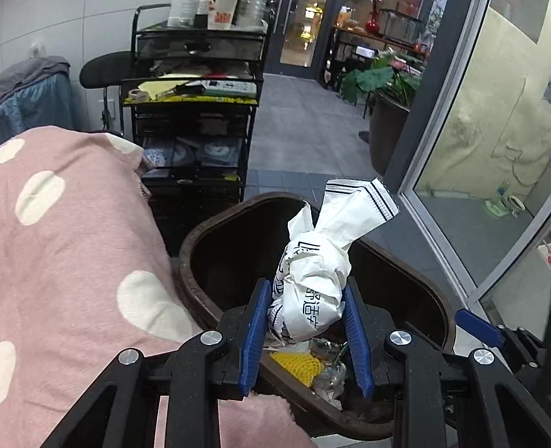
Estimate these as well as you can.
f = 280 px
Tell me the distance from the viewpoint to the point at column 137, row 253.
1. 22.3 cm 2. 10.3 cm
1. 22.3 cm
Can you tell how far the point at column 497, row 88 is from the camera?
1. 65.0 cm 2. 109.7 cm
2. 109.7 cm
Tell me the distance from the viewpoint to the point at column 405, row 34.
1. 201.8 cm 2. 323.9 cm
2. 323.9 cm
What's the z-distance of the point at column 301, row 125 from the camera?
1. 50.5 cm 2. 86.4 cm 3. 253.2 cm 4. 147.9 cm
3. 253.2 cm
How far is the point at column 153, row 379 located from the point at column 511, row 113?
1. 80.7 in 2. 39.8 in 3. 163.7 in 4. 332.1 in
1. 80.7 in
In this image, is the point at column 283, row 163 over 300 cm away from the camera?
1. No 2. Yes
1. No
